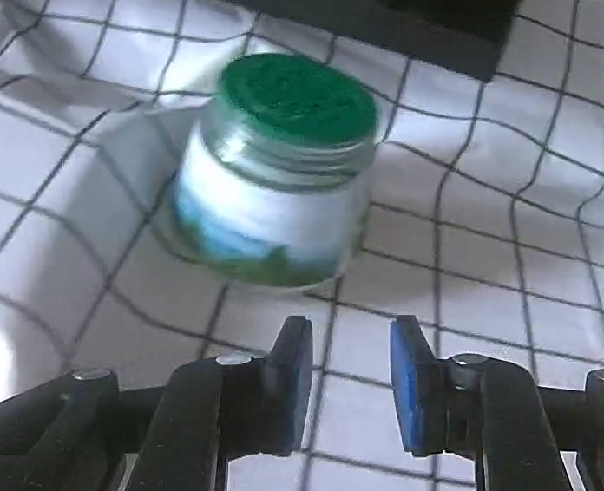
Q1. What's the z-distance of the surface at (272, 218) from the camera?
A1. Maybe 237 mm.

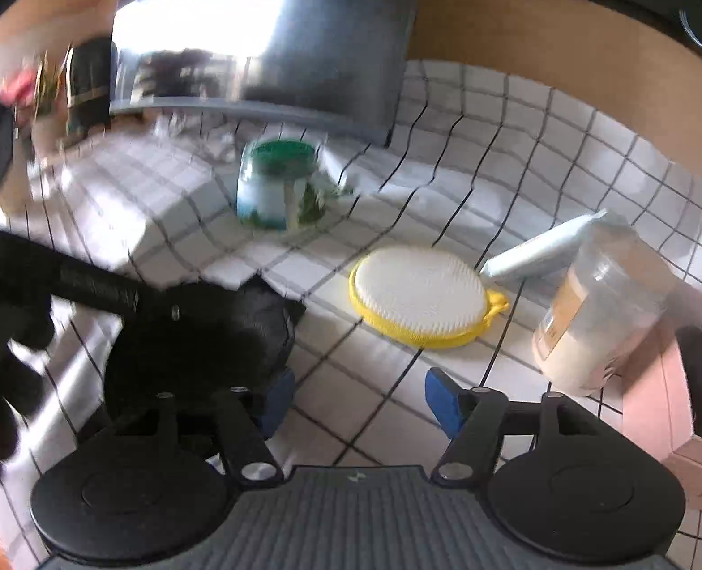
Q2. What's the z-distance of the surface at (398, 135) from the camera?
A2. Maybe 367 mm.

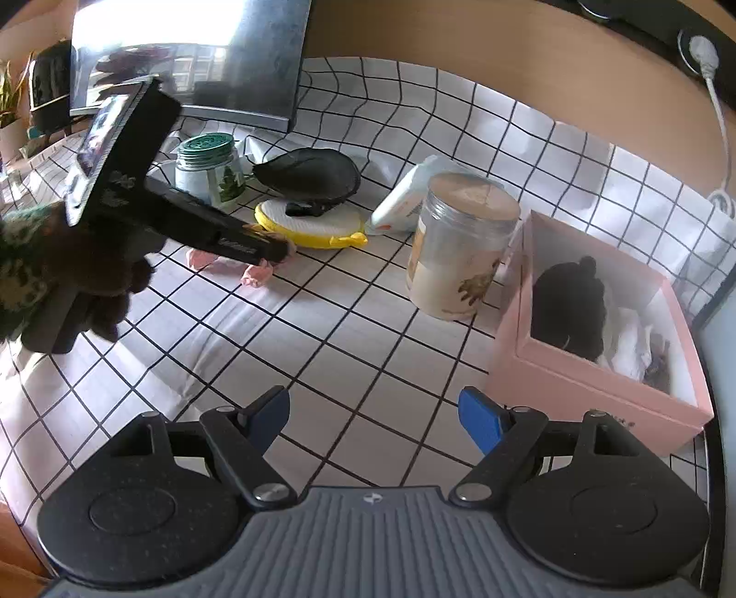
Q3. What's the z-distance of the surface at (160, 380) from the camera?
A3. Maybe 204 mm.

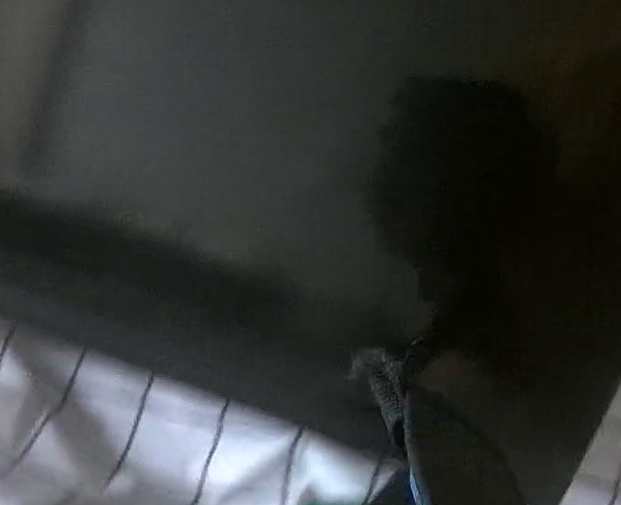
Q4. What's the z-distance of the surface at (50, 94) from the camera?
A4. Maybe 289 mm.

